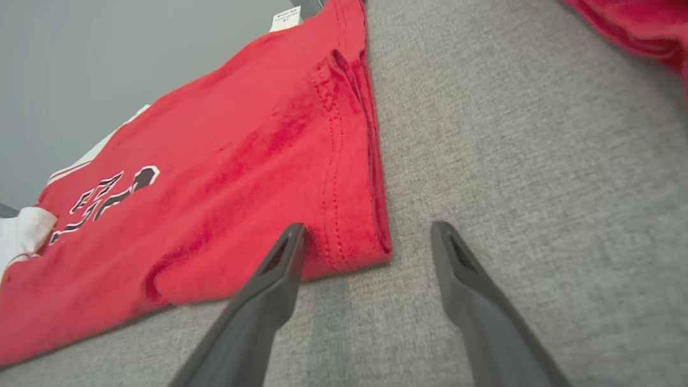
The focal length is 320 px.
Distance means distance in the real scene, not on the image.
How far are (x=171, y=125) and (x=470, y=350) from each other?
0.851ft

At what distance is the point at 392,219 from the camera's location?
10.1cm

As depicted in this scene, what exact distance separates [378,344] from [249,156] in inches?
3.91

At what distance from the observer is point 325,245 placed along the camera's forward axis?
98 mm

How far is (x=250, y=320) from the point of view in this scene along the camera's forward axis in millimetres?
70

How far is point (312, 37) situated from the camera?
211mm

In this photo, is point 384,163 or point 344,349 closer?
point 344,349

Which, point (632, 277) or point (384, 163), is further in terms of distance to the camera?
point (384, 163)

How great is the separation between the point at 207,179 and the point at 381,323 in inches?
4.22

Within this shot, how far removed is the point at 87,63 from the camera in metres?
0.568

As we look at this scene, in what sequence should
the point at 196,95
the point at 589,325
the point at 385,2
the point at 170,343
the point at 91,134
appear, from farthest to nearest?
the point at 91,134 → the point at 196,95 → the point at 385,2 → the point at 170,343 → the point at 589,325

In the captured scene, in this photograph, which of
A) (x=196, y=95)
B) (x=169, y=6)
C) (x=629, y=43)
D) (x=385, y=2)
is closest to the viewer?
(x=629, y=43)

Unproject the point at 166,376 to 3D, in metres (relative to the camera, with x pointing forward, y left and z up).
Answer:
(0.114, 0.065, -0.067)

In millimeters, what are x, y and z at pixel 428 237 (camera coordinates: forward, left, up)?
(92, -25, -13)

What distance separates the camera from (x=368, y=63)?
0.515 feet

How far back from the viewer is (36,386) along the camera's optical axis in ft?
0.509

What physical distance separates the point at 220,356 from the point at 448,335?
0.053m

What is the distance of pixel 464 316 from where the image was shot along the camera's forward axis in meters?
0.072

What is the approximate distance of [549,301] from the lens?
70 mm

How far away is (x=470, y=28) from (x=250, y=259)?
0.427 ft

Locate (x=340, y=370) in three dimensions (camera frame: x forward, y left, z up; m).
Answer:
(0.085, 0.001, -0.049)

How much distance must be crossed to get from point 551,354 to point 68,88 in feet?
2.673

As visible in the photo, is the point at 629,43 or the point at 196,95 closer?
the point at 629,43
